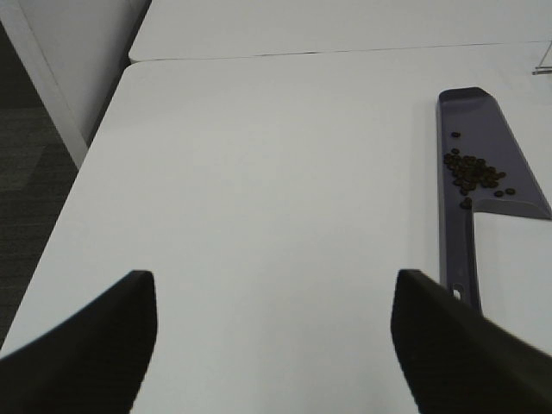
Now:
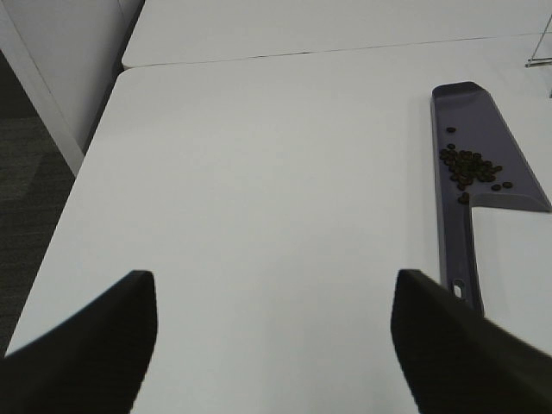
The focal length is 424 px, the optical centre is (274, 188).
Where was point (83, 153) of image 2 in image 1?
[87, 146]
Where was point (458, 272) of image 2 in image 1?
[458, 277]
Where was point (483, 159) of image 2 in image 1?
[487, 164]
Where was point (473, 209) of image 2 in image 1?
[475, 214]
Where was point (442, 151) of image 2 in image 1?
[446, 155]
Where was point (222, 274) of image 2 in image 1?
[223, 271]
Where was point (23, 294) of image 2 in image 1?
[21, 284]
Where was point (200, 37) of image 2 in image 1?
[207, 34]
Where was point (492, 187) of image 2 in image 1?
[494, 193]
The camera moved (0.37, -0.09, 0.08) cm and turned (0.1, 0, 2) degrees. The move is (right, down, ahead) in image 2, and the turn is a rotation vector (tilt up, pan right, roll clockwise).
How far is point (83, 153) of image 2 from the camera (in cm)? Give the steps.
In image 1: (87, 146)
Lens distortion: small
Without the rotation = (87, 146) rotated by (-0.1, 0, -2) degrees = (86, 153)
Parallax in x = 86 - 83 = 3 px, too small to triangulate
Depth by eye ≈ 58.6 cm
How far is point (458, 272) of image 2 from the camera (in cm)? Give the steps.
In image 1: (458, 277)
Lens distortion: small
Without the rotation = (458, 277) rotated by (-0.1, 0, -2) degrees = (461, 271)
Parallax in x = 461 - 458 = 3 px, too small to triangulate
Depth by eye ≈ 40.2 cm
